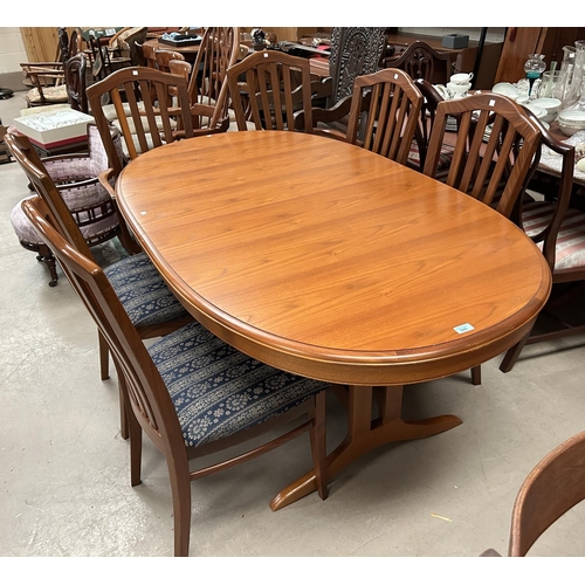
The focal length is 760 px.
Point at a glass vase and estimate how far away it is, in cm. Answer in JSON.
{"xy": [534, 69], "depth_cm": 306.1}
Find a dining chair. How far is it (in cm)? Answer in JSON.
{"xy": [192, 387], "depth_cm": 199.0}
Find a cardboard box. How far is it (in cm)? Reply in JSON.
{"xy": [55, 128], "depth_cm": 344.1}
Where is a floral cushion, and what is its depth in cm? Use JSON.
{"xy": [224, 385], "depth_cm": 199.9}
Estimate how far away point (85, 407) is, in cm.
254.3
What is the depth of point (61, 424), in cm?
248.3
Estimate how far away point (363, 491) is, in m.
2.241
